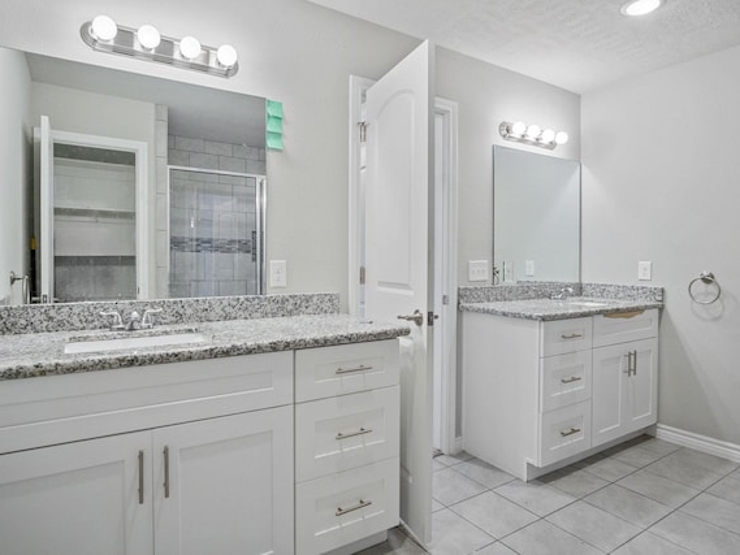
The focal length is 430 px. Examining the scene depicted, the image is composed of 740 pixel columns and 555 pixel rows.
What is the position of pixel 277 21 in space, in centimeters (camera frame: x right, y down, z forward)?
(-42, -117, 196)

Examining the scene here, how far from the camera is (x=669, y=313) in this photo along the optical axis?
2.84 m

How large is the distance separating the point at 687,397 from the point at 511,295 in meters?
1.22

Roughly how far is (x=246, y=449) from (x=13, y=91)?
4.87ft

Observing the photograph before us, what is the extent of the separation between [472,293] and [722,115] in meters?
1.76

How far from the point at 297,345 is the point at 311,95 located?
4.14 feet

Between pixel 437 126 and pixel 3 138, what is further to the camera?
pixel 437 126

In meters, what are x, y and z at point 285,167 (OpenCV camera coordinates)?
(-0.39, -0.51, 2.00)

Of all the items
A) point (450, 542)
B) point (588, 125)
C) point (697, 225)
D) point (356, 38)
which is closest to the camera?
point (450, 542)

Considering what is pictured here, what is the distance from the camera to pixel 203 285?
1.82 metres

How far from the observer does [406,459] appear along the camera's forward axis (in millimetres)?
1854

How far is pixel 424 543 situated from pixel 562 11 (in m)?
2.52

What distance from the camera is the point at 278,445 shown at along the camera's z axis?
142 centimetres

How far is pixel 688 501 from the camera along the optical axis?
211 centimetres

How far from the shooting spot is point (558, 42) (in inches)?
98.1

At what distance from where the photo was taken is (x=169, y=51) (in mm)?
1723

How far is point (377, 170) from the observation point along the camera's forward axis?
6.73 ft

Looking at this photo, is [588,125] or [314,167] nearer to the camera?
[314,167]

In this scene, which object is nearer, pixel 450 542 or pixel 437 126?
pixel 450 542

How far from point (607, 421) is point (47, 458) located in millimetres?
2657

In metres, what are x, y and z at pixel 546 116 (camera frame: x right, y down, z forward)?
(1.23, -1.13, 3.08)

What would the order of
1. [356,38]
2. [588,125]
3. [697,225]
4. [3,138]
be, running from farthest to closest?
[588,125], [697,225], [356,38], [3,138]

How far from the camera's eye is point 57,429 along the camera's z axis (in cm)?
111
